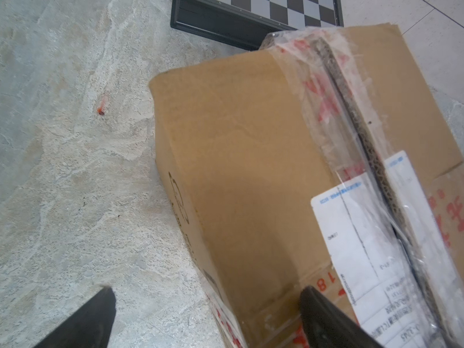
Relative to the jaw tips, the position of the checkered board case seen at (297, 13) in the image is higher.
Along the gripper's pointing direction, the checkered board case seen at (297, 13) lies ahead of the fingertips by 273 mm.
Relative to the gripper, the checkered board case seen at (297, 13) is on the right.
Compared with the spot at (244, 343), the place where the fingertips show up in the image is higher.
